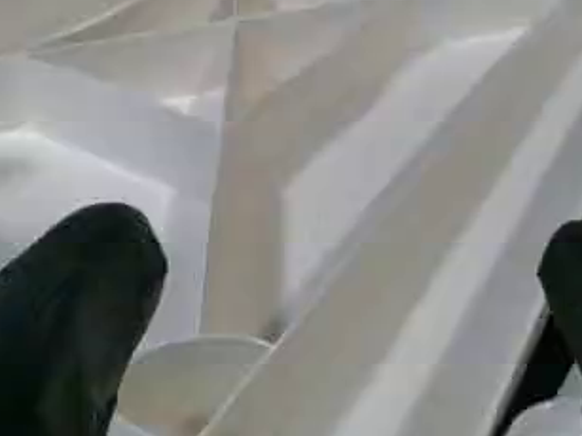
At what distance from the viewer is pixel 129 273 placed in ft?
0.31

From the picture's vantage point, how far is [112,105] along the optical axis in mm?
293

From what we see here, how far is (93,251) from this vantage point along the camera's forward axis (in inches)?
3.54

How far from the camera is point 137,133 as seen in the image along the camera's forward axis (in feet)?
0.95

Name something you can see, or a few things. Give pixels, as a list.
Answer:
- round socket [194,383]

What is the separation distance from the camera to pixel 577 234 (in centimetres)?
9.8

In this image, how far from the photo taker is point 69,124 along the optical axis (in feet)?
1.02

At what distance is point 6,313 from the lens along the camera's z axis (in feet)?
0.25
